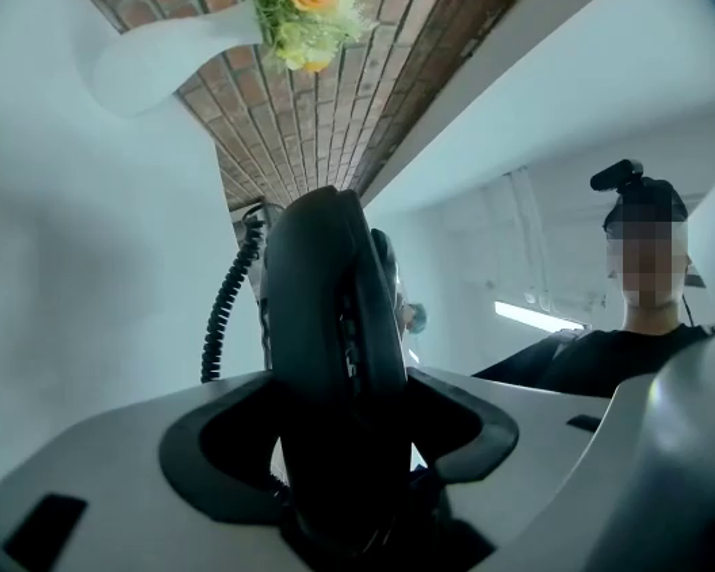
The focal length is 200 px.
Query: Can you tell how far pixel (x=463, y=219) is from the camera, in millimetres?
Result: Somewhere near 2552 millimetres.
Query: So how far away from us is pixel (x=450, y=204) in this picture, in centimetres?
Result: It's 269.7 centimetres away.
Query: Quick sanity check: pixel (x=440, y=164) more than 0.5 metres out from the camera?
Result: yes
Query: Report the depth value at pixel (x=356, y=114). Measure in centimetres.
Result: Pixel (x=356, y=114) sits about 51.7 centimetres away.
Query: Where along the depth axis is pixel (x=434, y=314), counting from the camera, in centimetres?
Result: I'd estimate 359.3 centimetres.
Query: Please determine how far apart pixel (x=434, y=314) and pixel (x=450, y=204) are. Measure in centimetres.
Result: About 189.1 centimetres apart.
